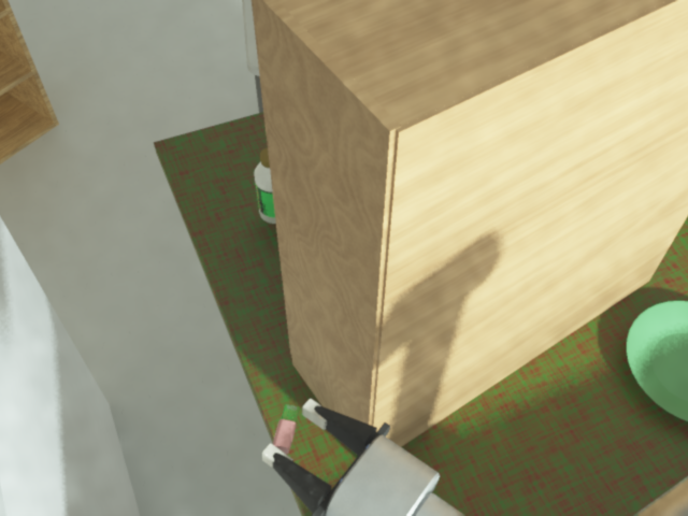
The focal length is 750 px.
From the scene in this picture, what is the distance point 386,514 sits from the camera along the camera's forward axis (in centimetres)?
53.2

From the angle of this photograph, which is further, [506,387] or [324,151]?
[506,387]

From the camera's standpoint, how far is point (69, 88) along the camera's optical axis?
2.552 meters

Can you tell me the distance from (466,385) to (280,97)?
486 mm

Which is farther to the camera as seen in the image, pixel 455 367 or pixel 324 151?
pixel 455 367

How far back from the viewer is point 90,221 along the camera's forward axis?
2.219 metres

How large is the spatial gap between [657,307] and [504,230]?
1.650ft

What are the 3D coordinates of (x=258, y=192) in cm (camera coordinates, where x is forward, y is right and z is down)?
(114.1, -12.8, -9.8)

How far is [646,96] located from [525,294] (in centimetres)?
26.6

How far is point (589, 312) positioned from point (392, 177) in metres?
0.632

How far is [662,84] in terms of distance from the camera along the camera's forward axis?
65.3 centimetres

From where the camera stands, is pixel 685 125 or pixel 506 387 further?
pixel 506 387

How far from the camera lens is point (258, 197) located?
45.33 inches

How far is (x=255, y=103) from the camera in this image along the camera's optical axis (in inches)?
99.15

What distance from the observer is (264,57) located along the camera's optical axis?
60.3 centimetres

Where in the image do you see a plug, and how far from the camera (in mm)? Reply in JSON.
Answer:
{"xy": [286, 428], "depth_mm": 592}

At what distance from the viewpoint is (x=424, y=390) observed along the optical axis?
2.830ft

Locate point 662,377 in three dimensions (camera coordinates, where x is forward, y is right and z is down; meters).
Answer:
(1.020, 0.442, 0.167)
